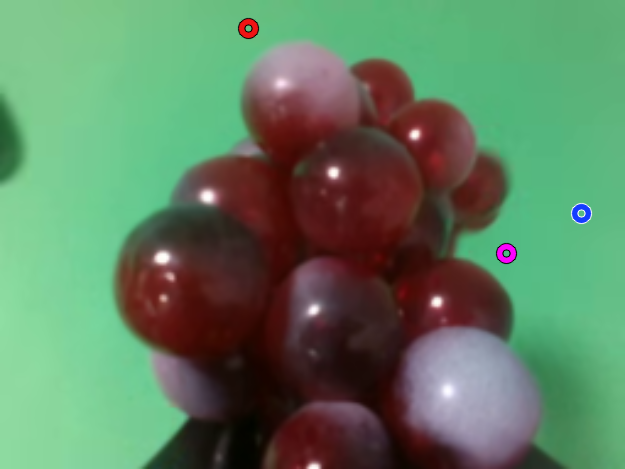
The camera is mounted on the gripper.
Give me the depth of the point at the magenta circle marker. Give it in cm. 31 centimetres
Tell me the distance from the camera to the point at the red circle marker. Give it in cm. 35 centimetres
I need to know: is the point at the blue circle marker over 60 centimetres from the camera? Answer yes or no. no
